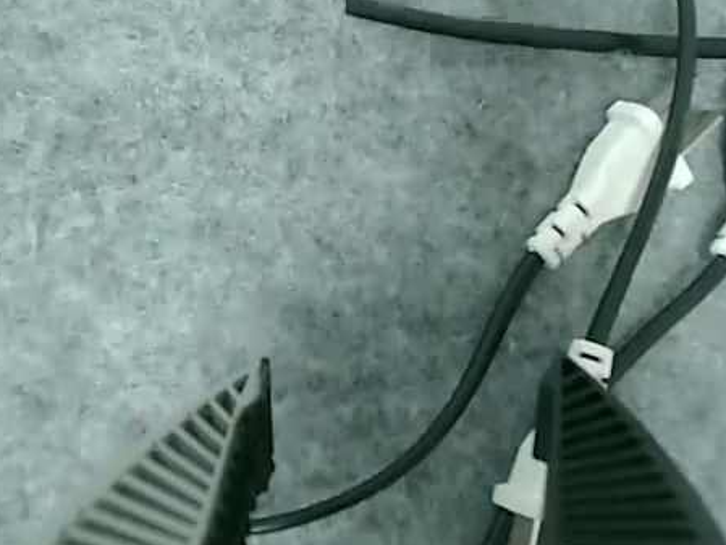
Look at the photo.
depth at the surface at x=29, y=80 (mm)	132
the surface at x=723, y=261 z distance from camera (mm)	143
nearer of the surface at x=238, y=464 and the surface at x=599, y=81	surface at x=238, y=464
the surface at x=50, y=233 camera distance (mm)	130
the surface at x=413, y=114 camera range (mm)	143
